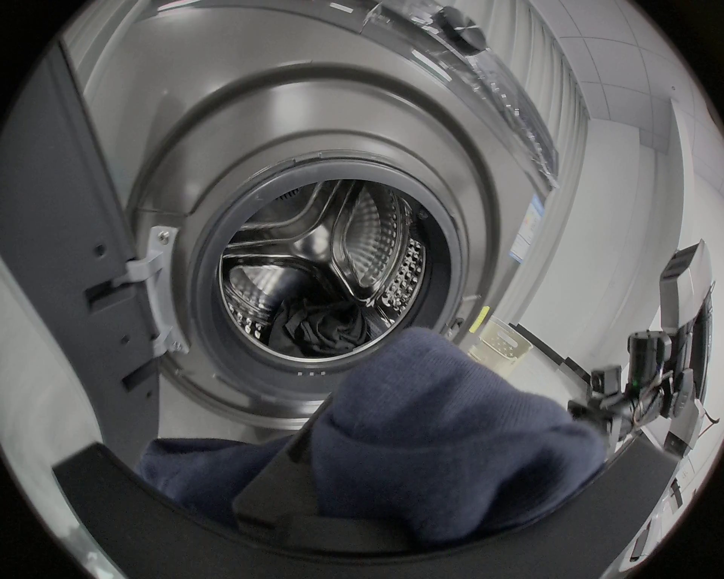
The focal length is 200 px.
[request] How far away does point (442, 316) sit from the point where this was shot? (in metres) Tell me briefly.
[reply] Maybe 0.278 meters.
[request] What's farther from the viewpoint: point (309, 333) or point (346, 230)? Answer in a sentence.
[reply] Point (346, 230) is further away.
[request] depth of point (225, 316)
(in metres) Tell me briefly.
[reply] Depth: 0.223 meters.
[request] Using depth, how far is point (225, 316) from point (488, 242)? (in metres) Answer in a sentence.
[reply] I get 0.376 meters.
